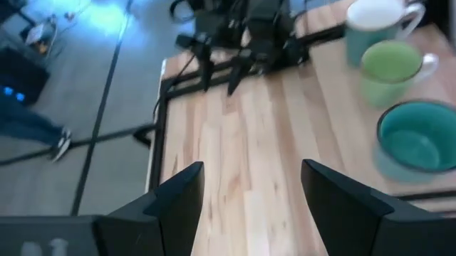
The forward offset of the light green mug at (396, 66) from the gripper's fingertips along the tool axis is 11.6 inches.
The lateral shift required before the jaws line up with the light green mug at (396, 66) is 10.4 inches right.
In the tool frame, the handle at (429, 66)'s up/down displacement from the approach line is 1.1 inches up.
The teal mug at (375, 16) sits 17.3 inches from the gripper's fingertips.
Along where the gripper points, the separation between its tips and the handle at (429, 66) is 11.3 inches.
Aligning the fingers with the light green mug at (396, 66), as seen in the wrist camera, takes a vertical move of 1.0 inches up.
With the gripper as reference, the handle at (429, 66) sits to the right.
